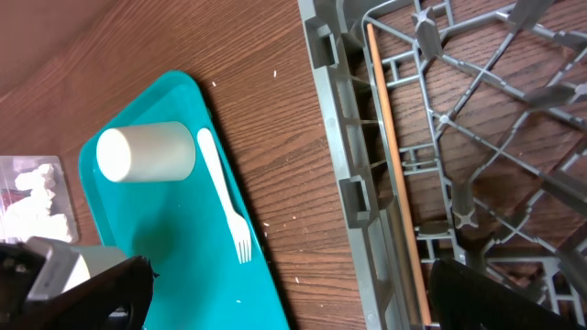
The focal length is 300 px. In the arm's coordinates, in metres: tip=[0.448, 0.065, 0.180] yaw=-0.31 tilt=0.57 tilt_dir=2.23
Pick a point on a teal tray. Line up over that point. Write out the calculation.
Teal tray: at (160, 219)
Going straight down, the gripper lands at: (367, 203)
Offset right in the picture ≈ -0.307 m
Offset up in the picture ≈ -0.081 m
Picture right, in the arm's axes = (cos(yaw), sin(yaw)) = (cos(-0.31), sin(-0.31)) = (0.952, -0.305)
Picture up, in the arm's axes = (-sin(yaw), cos(yaw)) = (0.305, 0.952)
Move = offset right * picture right + offset up * picture up = -0.307 * (0.952, -0.305) + (-0.081) * (0.305, 0.952) = (-0.317, 0.017) m
Goal = tip + move = (0.448, 0.065) + (-0.317, 0.017) = (0.131, 0.082) m
Distance to move = sqrt((-0.317)^2 + 0.017^2) = 0.317 m
Already lined up (within 0.02 m)? 0.317 >= 0.02, so no
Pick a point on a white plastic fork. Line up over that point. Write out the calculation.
White plastic fork: at (237, 223)
Going straight down, the gripper lands at: (367, 203)
Offset right in the picture ≈ -0.163 m
Offset up in the picture ≈ -0.061 m
Picture right, in the arm's axes = (cos(yaw), sin(yaw)) = (cos(-0.31), sin(-0.31)) = (0.952, -0.305)
Picture up, in the arm's axes = (-sin(yaw), cos(yaw)) = (0.305, 0.952)
Move = offset right * picture right + offset up * picture up = -0.163 * (0.952, -0.305) + (-0.061) * (0.305, 0.952) = (-0.174, -0.008) m
Goal = tip + move = (0.448, 0.065) + (-0.174, -0.008) = (0.274, 0.057) m
Distance to move = sqrt((-0.174)^2 + (-0.008)^2) = 0.174 m
Already lined up (within 0.02 m)? 0.174 >= 0.02, so no
